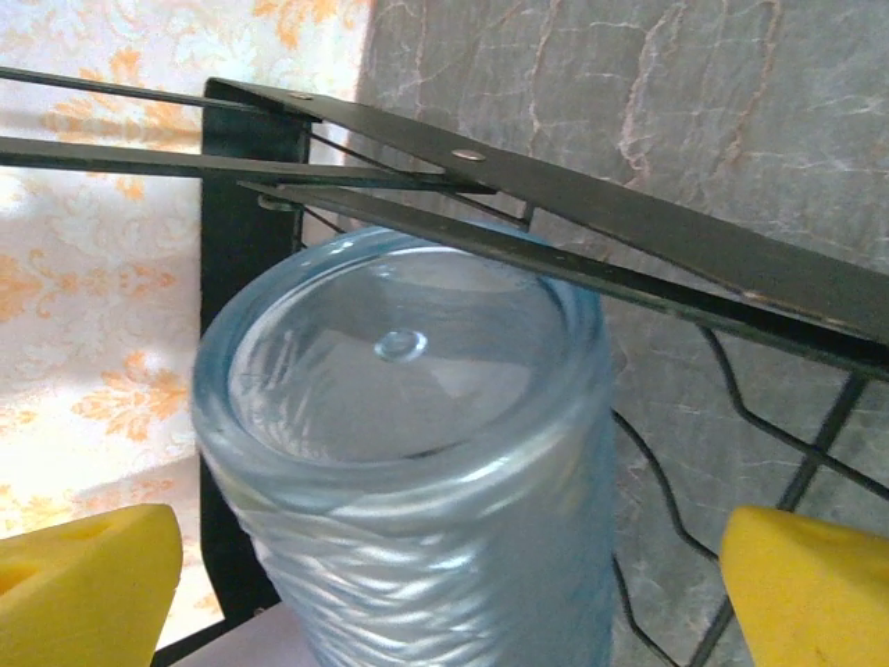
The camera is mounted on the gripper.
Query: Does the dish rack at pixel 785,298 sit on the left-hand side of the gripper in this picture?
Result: No
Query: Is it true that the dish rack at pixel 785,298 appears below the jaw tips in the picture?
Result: No
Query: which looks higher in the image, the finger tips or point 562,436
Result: Point 562,436
